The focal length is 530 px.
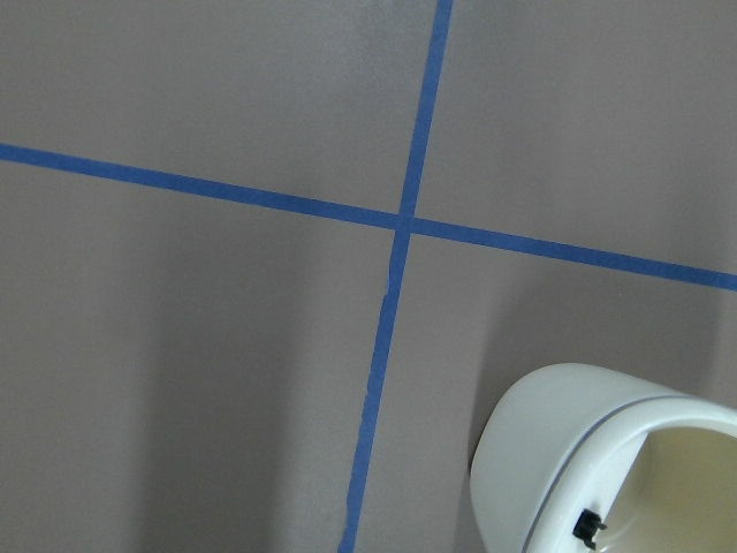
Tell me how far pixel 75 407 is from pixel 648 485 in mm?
358

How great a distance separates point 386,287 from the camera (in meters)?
0.337

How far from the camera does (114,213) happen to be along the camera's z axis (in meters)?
0.333

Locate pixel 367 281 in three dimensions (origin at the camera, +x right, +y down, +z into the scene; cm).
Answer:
(-0.1, 0.4, 33.6)

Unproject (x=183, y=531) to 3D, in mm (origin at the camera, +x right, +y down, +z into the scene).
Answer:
(-117, 162, 334)

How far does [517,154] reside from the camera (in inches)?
13.32

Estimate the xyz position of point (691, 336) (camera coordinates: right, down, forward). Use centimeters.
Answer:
(20.7, 4.0, 34.2)

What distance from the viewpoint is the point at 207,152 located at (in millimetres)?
334

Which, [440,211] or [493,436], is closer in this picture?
[493,436]

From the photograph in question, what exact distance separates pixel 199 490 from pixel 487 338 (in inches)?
8.07

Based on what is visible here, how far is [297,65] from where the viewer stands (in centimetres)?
33.5

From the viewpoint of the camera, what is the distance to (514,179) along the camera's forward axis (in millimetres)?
338

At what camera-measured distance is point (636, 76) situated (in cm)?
34.0

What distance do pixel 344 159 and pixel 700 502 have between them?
28.3 centimetres

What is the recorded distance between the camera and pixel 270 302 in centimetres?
33.5

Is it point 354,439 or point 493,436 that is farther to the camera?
point 354,439

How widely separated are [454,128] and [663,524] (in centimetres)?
26.9

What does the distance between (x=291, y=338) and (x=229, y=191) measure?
10.0 centimetres

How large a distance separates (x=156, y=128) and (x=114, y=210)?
0.057 m

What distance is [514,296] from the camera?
0.339 metres
